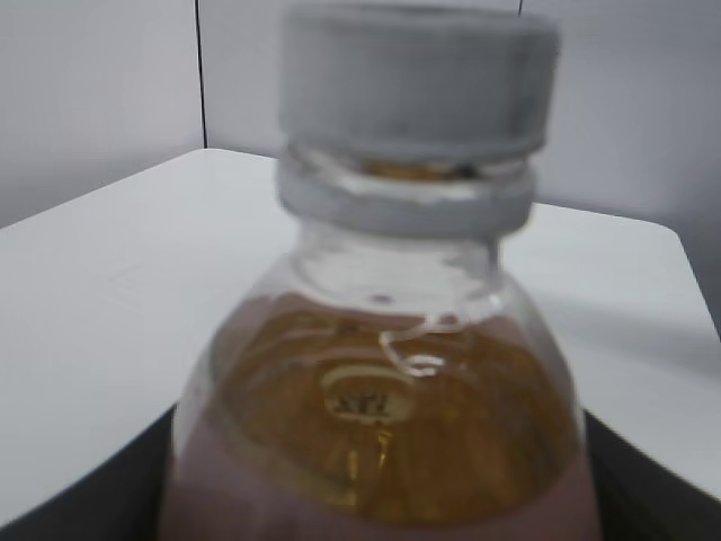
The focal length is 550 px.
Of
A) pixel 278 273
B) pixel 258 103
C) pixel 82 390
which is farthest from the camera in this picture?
pixel 258 103

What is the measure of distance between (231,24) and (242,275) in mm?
345

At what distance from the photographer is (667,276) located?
1.508 feet

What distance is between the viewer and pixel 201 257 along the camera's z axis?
1.432ft

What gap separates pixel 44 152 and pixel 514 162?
463 millimetres

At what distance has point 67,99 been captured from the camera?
53.1 centimetres

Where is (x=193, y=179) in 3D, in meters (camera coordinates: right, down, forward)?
(-0.173, -0.075, 0.575)

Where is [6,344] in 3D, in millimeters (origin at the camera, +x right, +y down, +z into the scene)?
(-210, 55, 331)

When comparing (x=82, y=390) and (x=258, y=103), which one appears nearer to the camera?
(x=82, y=390)

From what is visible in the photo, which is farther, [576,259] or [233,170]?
[233,170]

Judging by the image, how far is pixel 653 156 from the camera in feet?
1.758

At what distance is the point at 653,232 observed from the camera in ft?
1.761

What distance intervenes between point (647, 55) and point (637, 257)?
7.24 inches

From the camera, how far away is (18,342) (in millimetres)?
334

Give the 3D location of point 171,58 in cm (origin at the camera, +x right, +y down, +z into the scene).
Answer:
(-20.9, -21.5, 61.9)

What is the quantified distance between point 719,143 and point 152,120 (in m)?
0.573

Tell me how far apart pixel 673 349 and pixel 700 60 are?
278 mm

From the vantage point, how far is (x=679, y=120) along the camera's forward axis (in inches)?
20.32

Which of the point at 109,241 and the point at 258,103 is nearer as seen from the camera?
the point at 109,241

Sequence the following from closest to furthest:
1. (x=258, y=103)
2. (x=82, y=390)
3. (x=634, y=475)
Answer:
1. (x=634, y=475)
2. (x=82, y=390)
3. (x=258, y=103)

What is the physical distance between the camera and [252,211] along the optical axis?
0.520m

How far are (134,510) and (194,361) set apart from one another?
27.0 centimetres

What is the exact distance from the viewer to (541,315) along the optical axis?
0.392 meters
